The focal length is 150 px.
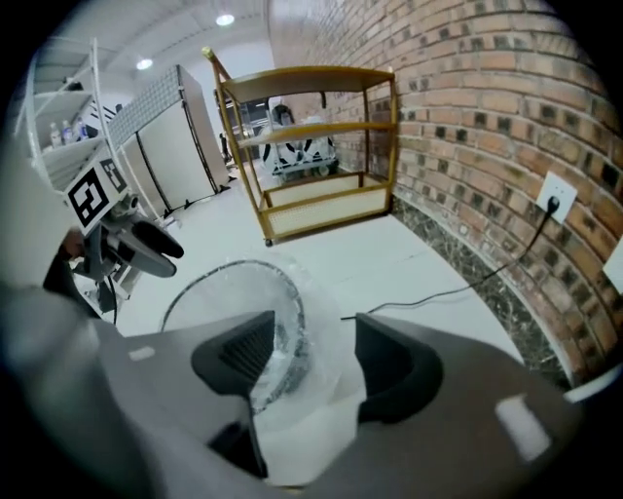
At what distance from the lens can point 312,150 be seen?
1.212 m

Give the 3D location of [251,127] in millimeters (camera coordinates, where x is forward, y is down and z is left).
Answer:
(4123, -4126, 2154)

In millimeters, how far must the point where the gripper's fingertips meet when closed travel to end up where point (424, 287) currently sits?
493

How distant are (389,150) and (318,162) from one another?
0.797 metres

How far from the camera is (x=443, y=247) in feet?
1.541

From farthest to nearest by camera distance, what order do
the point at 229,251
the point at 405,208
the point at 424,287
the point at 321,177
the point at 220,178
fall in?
the point at 220,178
the point at 321,177
the point at 229,251
the point at 405,208
the point at 424,287

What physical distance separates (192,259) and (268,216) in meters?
0.568

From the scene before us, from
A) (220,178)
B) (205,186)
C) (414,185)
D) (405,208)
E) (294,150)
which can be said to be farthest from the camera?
(220,178)

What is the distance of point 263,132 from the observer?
103.4 cm

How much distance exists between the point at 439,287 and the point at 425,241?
0.779 feet

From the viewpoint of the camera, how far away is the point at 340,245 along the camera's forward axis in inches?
24.79

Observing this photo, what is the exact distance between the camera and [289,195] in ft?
2.714

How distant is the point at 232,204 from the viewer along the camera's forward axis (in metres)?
1.292

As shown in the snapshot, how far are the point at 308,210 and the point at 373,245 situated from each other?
0.315 m

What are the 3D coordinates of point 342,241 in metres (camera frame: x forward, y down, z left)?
(0.646, -0.018, -0.128)

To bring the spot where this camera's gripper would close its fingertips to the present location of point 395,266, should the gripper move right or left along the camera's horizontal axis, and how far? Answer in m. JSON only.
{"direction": "right", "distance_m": 0.311}

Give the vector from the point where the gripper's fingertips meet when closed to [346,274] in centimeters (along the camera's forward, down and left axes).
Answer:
(40.3, 5.0, -12.3)

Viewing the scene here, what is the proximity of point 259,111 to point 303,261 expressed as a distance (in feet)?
20.176

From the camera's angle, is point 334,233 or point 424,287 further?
point 334,233

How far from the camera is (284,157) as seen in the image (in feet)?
3.917

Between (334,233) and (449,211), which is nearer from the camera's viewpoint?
(449,211)

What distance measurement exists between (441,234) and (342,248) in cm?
40.8

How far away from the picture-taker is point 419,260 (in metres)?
0.498

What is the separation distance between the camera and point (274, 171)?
1.213 meters

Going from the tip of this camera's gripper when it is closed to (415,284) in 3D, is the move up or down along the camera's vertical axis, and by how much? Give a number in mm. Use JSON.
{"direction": "down", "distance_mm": 78}

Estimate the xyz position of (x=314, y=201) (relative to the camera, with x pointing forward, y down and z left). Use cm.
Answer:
(60.1, -18.4, -0.7)

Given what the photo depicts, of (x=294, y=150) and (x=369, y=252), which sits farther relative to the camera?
(x=294, y=150)
